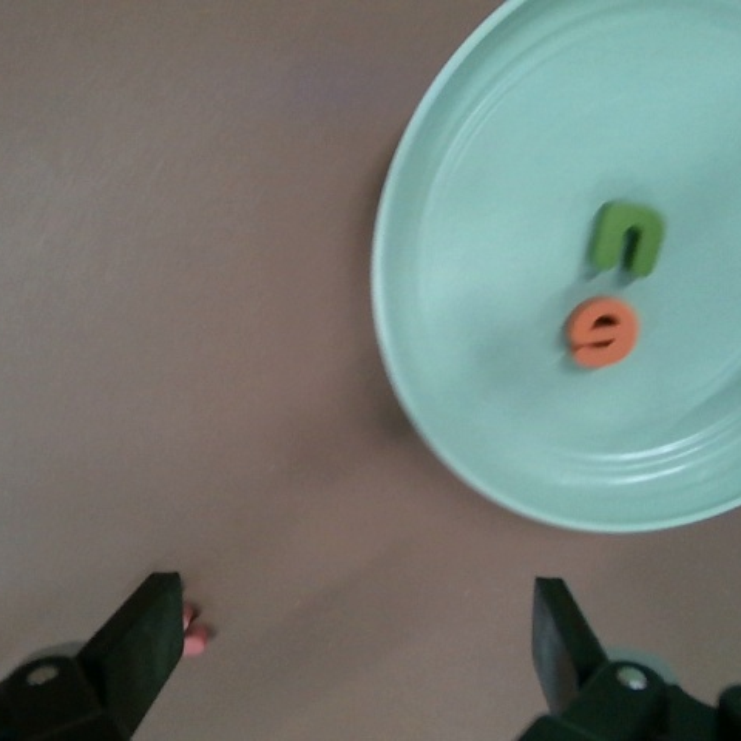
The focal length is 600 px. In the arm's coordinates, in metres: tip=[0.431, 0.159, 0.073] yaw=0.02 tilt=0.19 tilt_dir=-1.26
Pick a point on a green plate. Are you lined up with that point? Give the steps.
Green plate: at (732, 116)
Spot straight below the gripper: (361, 461)
Error right in the picture: about 0.130 m
Error up in the picture: about 0.129 m
Picture right, in the arm's axes = (cos(yaw), sin(yaw)) = (cos(0.02), sin(0.02)) = (1.000, 0.020)
Picture up, in the arm's axes = (-sin(yaw), cos(yaw)) = (-0.020, 1.000)
Move = error right * picture right + error up * picture up = 0.130 * (1.000, 0.020) + 0.129 * (-0.020, 1.000) = (0.127, 0.132) m
New position = tip + move = (0.431, 0.159) + (0.127, 0.132) = (0.558, 0.291) m
Length of the move = sqrt(0.127^2 + 0.132^2) = 0.183 m
Lined up (within 0.02 m)? 0.183 >= 0.02, so no
